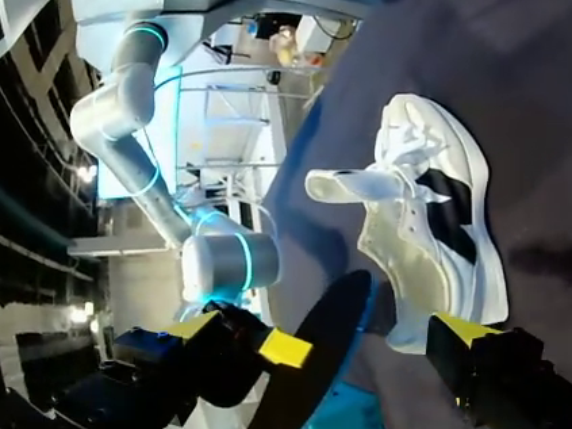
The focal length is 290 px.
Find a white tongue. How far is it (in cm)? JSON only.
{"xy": [373, 190], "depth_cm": 23.2}
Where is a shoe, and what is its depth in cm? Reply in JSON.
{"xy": [421, 190], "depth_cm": 25.4}
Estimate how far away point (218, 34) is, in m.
2.420
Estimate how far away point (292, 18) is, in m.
2.159
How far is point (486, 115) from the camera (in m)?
0.258
